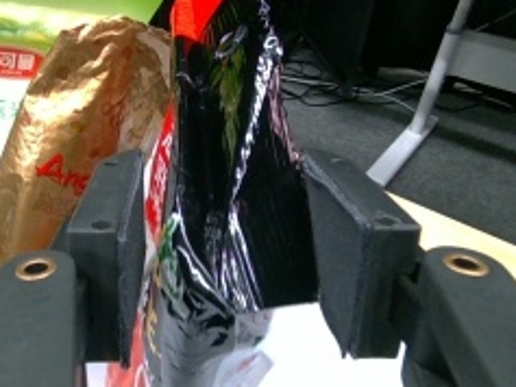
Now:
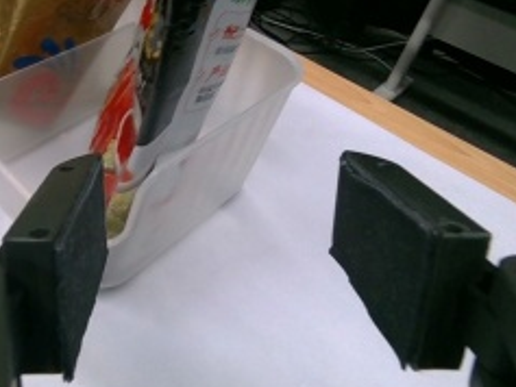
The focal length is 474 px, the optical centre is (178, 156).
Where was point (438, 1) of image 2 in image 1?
[451, 40]
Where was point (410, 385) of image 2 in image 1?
out of view
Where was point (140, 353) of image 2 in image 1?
out of view
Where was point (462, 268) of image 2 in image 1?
on the gripper
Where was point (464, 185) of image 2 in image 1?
out of view
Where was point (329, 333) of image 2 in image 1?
out of view
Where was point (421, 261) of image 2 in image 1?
on the gripper
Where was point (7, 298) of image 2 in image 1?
on the gripper
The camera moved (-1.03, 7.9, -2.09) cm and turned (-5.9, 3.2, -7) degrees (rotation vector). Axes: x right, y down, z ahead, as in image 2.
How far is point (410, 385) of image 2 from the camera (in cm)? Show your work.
Match in image 1: out of view, so can't triangulate
Depth by eye ≈ 22.3 cm
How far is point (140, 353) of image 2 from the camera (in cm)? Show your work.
Match in image 1: out of view, so can't triangulate
Depth by eye ≈ 21.5 cm
